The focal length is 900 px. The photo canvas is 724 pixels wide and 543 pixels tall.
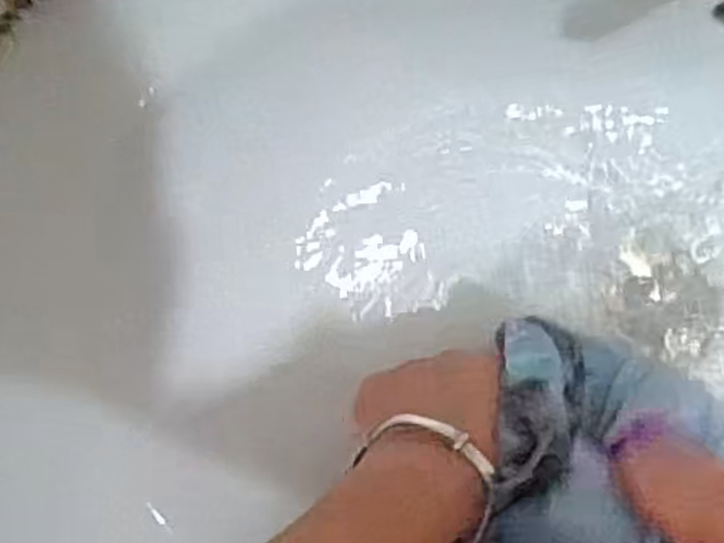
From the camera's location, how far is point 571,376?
1.370 ft

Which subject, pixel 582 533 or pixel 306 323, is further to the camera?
pixel 306 323

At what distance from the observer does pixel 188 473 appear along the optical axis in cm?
41.8

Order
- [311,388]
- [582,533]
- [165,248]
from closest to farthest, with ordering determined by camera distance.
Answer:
[582,533] → [165,248] → [311,388]

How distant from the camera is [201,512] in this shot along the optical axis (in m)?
0.42

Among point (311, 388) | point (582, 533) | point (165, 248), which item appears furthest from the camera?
point (311, 388)

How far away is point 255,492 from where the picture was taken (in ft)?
1.42

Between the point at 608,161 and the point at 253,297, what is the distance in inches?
7.66

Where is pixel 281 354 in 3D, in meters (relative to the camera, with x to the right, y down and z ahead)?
(-0.040, 0.041, 0.447)

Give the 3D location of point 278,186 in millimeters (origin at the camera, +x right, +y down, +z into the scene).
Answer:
(-40, -41, 433)

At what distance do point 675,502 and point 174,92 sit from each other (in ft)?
0.87

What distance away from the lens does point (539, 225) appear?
47.4 centimetres

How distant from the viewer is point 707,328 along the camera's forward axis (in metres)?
0.48

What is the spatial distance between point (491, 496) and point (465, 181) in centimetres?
16.9

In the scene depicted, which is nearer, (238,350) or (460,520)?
(460,520)

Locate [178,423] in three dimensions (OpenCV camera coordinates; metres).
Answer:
(-0.086, 0.071, 0.418)

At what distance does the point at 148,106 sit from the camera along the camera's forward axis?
1.297ft

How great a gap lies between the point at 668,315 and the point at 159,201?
26.8cm

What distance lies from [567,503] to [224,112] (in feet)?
0.73

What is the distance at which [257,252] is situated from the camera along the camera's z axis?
17.14 inches

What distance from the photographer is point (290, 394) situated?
448 millimetres

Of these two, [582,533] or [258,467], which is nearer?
[582,533]

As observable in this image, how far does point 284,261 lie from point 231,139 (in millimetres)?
67
